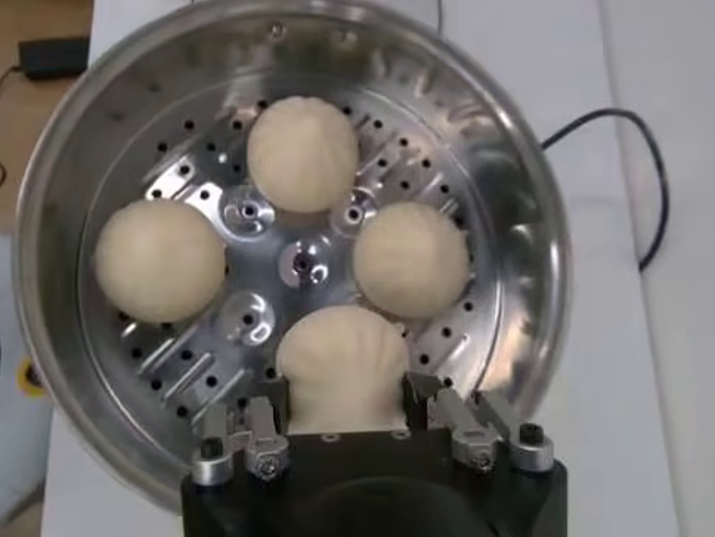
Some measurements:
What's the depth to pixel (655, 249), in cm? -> 51.9 cm
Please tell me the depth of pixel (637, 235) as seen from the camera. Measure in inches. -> 21.8 in
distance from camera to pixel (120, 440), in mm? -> 234 mm
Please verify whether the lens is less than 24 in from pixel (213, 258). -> yes
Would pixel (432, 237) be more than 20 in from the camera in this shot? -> no
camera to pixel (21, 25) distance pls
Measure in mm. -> 1286 mm
